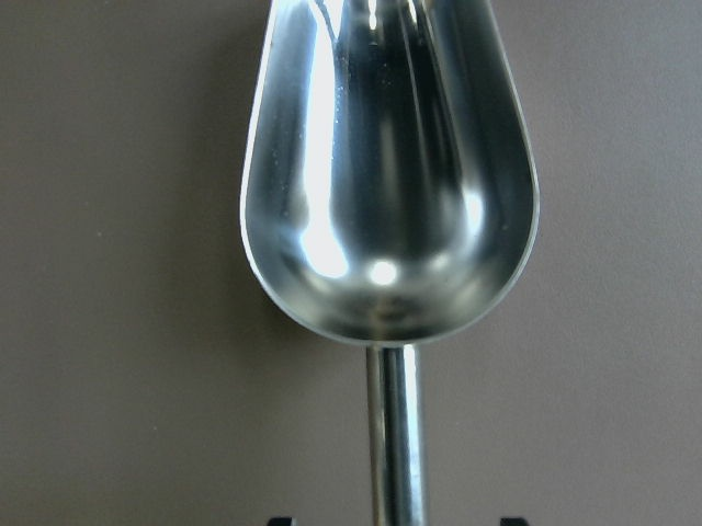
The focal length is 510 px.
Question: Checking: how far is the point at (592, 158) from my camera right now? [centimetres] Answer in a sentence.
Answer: Looking through the camera, the point at (592, 158) is about 20.1 centimetres away.

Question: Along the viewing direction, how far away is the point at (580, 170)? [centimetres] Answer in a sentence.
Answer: The distance from the camera to the point at (580, 170) is 20.2 centimetres.

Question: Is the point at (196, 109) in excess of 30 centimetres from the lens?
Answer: no

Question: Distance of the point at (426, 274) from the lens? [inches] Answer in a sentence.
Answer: The range from the camera to the point at (426, 274) is 7.6 inches.

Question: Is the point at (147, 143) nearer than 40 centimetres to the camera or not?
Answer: yes

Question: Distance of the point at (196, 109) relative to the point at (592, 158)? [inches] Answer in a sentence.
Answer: The distance from the point at (592, 158) to the point at (196, 109) is 6.3 inches.

